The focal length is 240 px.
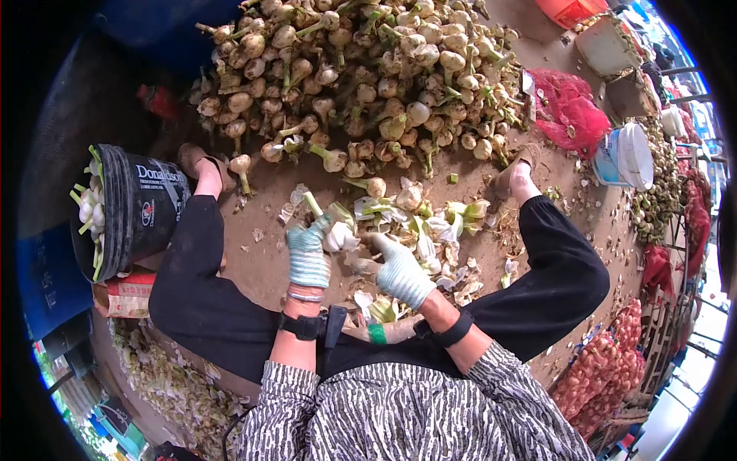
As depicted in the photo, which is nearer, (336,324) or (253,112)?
(336,324)

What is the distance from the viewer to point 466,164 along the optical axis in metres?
0.60

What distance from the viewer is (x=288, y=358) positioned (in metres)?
0.29

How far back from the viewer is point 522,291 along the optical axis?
1.103 ft

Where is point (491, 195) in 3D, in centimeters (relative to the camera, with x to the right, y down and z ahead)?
(33.1, -13.0, 61.1)

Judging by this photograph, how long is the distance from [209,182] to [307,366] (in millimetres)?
464

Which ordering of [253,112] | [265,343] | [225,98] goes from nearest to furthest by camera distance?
[265,343] → [225,98] → [253,112]

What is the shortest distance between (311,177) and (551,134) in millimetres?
790

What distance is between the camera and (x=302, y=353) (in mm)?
299

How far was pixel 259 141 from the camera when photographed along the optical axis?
1.837 feet

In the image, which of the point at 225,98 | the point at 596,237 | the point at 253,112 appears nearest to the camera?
the point at 225,98

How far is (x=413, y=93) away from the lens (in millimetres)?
476

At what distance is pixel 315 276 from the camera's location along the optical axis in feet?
1.03

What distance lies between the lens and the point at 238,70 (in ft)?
1.23

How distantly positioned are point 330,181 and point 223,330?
42.4cm

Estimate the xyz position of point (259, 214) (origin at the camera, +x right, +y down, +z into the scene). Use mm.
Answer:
(-312, -70, 574)

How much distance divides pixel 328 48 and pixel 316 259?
0.47 meters

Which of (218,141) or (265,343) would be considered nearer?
(265,343)

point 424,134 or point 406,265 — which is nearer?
point 406,265

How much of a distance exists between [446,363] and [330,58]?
648 millimetres

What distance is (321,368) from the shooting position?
0.33 m

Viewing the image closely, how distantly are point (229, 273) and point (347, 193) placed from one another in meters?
0.41

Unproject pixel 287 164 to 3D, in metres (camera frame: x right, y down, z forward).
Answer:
(-0.231, -0.199, 0.564)
